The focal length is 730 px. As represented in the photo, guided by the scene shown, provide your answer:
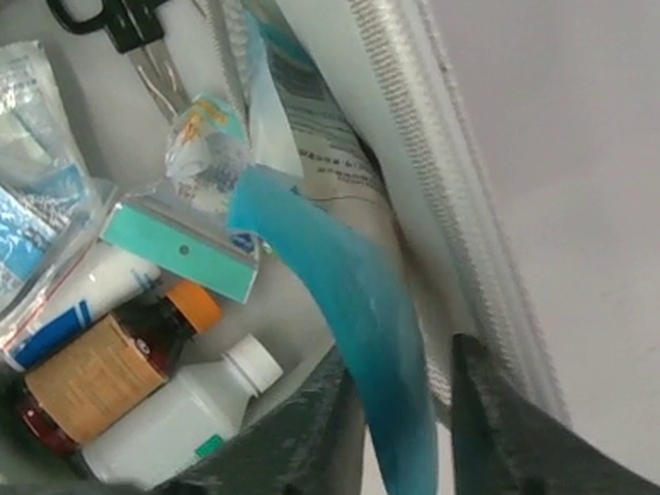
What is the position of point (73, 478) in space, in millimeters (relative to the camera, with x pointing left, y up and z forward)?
(124, -113, 370)

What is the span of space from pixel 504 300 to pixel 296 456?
0.176 ft

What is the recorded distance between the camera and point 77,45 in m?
0.389

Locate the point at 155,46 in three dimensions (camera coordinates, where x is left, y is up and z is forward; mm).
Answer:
(90, 106, 401)

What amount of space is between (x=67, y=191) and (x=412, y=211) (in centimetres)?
26.8

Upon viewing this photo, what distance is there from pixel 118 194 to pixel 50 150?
0.123ft

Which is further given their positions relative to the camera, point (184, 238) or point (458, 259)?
point (184, 238)

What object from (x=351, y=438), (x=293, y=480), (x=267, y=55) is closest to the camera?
(x=293, y=480)

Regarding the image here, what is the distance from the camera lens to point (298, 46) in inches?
6.24

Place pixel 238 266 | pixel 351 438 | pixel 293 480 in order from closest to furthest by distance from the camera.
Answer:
pixel 293 480
pixel 351 438
pixel 238 266

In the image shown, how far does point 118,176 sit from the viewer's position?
15.74 inches

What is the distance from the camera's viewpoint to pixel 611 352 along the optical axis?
509mm

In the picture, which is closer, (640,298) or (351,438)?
(351,438)

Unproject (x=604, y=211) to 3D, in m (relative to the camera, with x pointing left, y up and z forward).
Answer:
(-0.194, 0.025, 0.498)

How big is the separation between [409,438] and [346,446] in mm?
16

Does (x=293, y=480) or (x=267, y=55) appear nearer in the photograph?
(x=293, y=480)

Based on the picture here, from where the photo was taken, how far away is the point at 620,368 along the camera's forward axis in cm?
51.2

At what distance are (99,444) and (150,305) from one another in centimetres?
7.2

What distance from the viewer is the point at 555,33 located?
18.74 inches

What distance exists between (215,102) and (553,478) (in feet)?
1.169

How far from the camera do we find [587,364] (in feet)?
1.649

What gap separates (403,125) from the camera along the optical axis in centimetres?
12.1

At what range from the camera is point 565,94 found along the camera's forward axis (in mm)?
481
